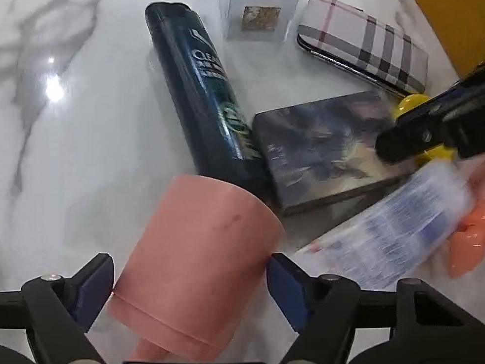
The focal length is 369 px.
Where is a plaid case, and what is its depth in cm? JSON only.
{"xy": [366, 47], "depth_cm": 23.1}
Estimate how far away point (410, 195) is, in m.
0.170
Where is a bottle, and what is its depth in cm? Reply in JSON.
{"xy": [207, 91], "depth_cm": 20.3}
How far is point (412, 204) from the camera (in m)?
0.168
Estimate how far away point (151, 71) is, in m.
0.244
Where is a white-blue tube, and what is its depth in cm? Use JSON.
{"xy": [390, 230], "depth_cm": 16.6}
